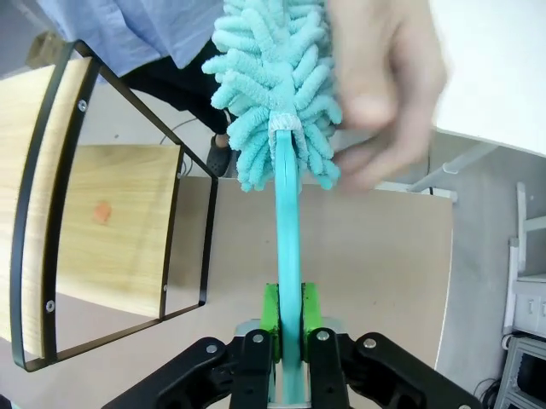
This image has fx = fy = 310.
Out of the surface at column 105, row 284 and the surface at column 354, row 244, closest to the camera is the surface at column 105, row 284.
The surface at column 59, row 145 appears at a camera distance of 154 mm.
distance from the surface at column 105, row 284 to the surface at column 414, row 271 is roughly 443 mm
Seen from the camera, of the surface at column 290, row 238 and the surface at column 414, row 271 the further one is the surface at column 414, row 271.
